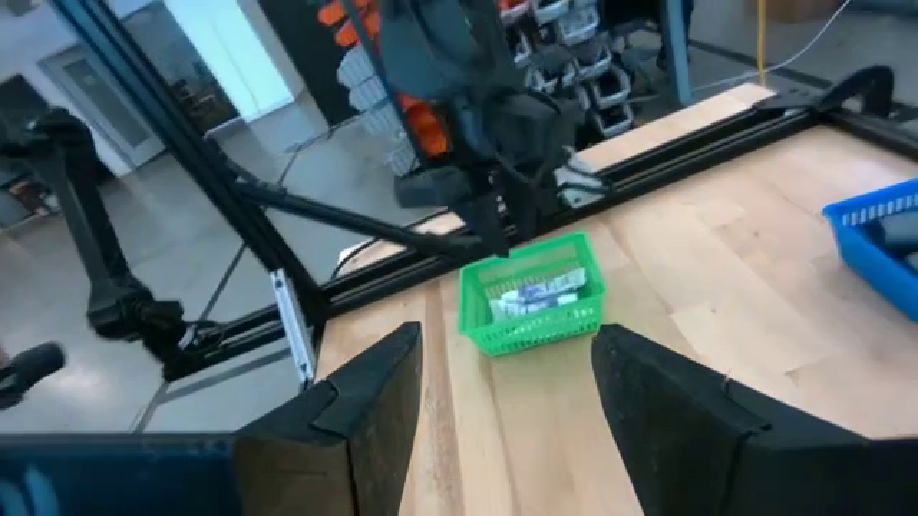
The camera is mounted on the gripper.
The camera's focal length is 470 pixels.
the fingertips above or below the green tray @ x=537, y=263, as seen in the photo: below
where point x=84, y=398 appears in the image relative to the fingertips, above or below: below
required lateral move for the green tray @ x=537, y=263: right
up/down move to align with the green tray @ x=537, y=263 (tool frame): 13.6cm down
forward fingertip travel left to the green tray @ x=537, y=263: 41.3cm
